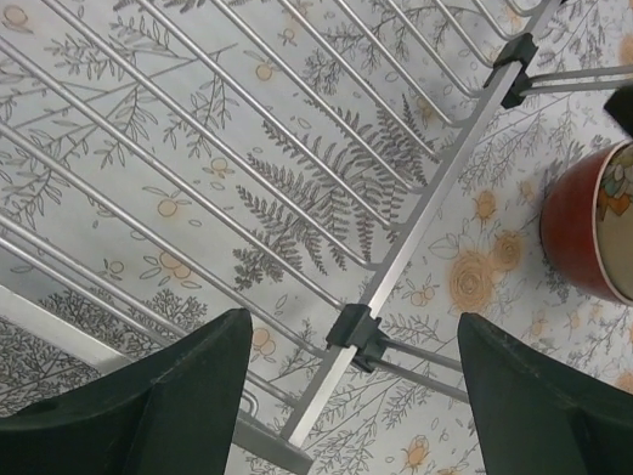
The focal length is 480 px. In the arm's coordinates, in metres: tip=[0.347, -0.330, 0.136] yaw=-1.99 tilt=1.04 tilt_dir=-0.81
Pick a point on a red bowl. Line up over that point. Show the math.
Red bowl: at (567, 219)
Going straight down, the gripper lands at: (235, 308)
Offset right in the picture ≈ 0.212 m
Offset up in the picture ≈ 0.057 m
Picture right, in the arm's axes = (cos(yaw), sin(yaw)) = (cos(-1.99), sin(-1.99)) = (-0.407, -0.913)
Picture up, in the arm's axes = (-sin(yaw), cos(yaw)) = (0.913, -0.407)
Move = offset right × picture right + offset up × picture up = 0.212 × (-0.407, -0.913) + 0.057 × (0.913, -0.407) = (-0.034, -0.217) m
New position = tip + move = (0.347, -0.330) + (-0.034, -0.217) = (0.313, -0.547) m
Distance to move = √((-0.034)² + (-0.217)²) = 0.220 m
Lined up already (within 0.02 m)? 0.220 ≥ 0.02, so no
